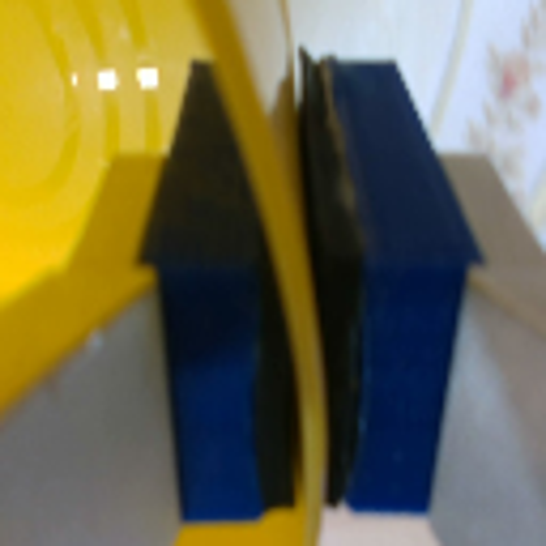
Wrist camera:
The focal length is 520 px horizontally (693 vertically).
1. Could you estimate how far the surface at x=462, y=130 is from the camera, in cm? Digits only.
21.0
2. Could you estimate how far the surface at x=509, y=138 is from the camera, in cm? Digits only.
21.0
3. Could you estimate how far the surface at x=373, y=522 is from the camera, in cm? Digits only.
26.2
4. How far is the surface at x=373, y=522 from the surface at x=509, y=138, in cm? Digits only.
14.9
